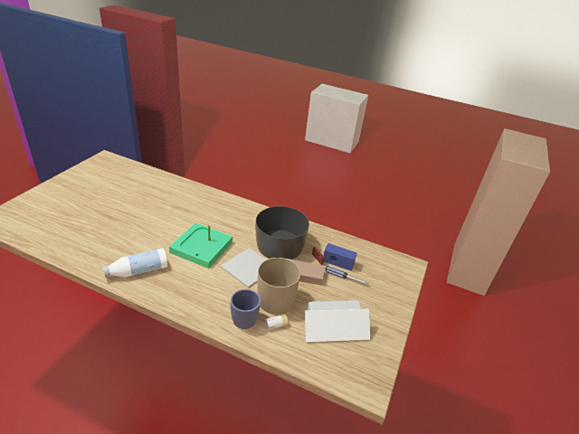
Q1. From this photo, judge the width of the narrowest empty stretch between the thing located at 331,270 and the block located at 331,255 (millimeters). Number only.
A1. 24

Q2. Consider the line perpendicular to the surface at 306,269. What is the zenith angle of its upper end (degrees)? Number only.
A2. 0

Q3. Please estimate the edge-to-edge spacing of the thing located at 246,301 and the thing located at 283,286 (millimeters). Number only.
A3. 16

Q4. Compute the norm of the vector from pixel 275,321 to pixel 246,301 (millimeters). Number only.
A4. 89

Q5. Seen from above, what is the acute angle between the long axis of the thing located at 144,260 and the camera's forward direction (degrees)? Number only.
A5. 59

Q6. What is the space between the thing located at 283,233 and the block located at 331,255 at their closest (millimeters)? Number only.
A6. 61

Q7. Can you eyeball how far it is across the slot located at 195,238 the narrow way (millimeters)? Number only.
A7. 44

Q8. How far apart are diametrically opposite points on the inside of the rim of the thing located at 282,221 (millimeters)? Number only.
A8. 152

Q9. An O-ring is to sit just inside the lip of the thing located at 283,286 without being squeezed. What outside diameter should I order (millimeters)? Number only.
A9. 102

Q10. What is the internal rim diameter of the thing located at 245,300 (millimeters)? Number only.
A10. 64

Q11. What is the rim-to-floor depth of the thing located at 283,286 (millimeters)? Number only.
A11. 92

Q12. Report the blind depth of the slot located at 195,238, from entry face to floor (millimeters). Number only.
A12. 7

